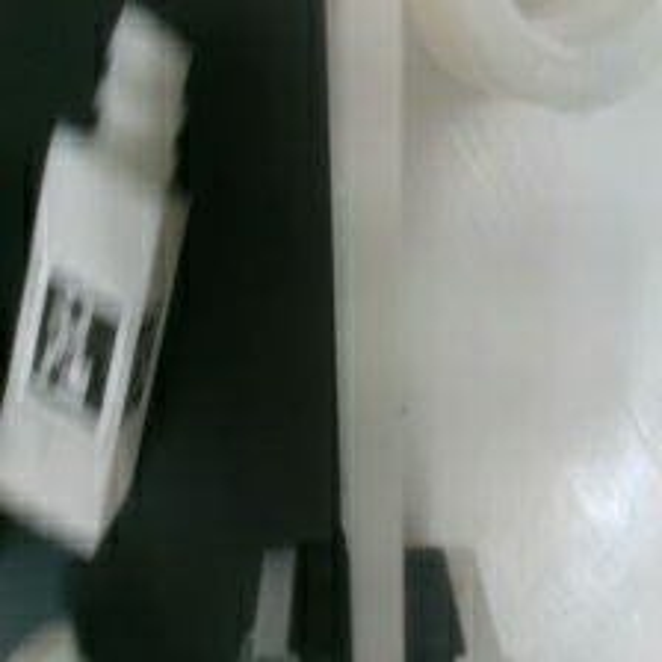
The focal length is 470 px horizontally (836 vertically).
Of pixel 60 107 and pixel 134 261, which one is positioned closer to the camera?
pixel 134 261

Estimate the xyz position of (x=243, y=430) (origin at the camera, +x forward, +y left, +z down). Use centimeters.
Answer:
(16.4, 3.2, 2.1)

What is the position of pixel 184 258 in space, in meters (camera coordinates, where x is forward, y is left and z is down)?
(0.158, 0.051, -0.013)

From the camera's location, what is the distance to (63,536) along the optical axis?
0.16 metres

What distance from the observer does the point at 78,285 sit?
0.13 m

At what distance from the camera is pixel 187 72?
15.2cm

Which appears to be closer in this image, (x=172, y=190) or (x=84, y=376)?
(x=84, y=376)

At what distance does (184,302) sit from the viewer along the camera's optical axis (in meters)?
0.16

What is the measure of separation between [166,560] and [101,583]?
0.076 ft

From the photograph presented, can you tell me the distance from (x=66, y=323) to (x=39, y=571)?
66mm

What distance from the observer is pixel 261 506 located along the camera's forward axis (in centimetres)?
16.7

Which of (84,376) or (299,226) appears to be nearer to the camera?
(84,376)

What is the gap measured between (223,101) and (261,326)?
44mm

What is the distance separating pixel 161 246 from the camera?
137 millimetres

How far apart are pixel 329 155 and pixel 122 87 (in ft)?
0.21

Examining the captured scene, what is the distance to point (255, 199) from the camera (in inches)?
6.20

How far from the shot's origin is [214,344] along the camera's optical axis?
6.33 inches

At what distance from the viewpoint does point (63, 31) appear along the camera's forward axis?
0.15 metres

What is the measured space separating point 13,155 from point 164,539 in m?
0.09

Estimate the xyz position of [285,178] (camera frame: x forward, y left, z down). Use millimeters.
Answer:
(157, 17, -28)

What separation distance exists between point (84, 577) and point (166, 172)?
86mm
